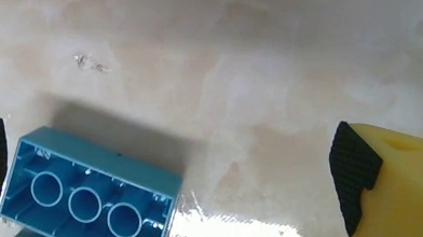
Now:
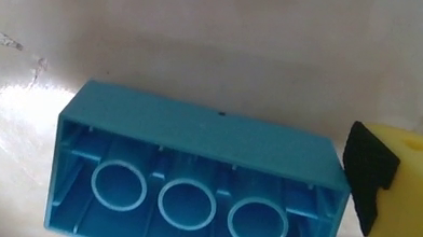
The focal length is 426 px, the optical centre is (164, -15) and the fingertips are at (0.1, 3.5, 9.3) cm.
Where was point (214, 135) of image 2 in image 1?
[109, 162]
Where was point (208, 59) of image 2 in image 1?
[108, 119]
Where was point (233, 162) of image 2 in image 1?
[116, 177]
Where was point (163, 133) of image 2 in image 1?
[78, 156]
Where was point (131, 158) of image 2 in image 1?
[56, 171]
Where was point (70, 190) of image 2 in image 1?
[21, 192]
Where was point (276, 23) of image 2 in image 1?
[147, 98]
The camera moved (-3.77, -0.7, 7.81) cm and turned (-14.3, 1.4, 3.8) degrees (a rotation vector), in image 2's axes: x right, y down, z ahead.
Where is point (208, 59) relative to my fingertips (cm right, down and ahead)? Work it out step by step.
Same point in image 1: (108, 119)
Lens distortion: small
Corrected for the turn = (108, 119) rotated by (14.3, -1.4, -3.8) degrees = (105, 12)
Disparity in x = 105 - 208 = -103 px
Pixels from centre = 105 - 164 = -59 px
Depth = (focal length * move right - pixels from centre * move ahead) / disparity = (426 * (-3.77) - (-59) * 7.81) / (-103) = (-1606.02 - (-460.79)) / (-103) = -1145.23 / (-103) = 11.1 cm
Right of the camera = (x - centre x) * depth / focal length = (208 - 164) * 11.1 / 426 = 1.1 cm
Down from the camera = (y - centre y) * depth / focal length = (59 - (-15)) * 11.1 / 426 = 1.9 cm
Offset = (right, down, depth) - fingertips = (1.1, 1.9, 11.1) - (0.1, 3.5, 9.3) = (1.0, -1.6, 1.8) cm
Between the fingers? no
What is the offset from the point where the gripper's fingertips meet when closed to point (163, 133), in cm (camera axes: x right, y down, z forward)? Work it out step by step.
Same point in image 1: (78, 156)
Lens distortion: small
Corrected for the turn = (78, 156) rotated by (14.3, -1.4, -3.8) degrees = (81, 47)
Disparity in y = 47 - 133 = -86 px
Pixels from centre = 47 - (-15) = 62 px
Depth = (focal length * move down - pixels from centre * move ahead) / disparity = (426 * (-0.7) - 62 * 7.81) / (-86) = (-298.2 - 484.22) / (-86) = -782.42 / (-86) = 9.1 cm
Right of the camera = (x - centre x) * depth / focal length = (163 - 164) * 9.1 / 426 = 0.0 cm
Down from the camera = (y - centre y) * depth / focal length = (133 - (-15)) * 9.1 / 426 = 3.2 cm
Offset = (right, down, depth) - fingertips = (0.0, 3.2, 9.1) - (0.1, 3.5, 9.3) = (-0.1, -0.3, -0.2) cm
Between the fingers? yes
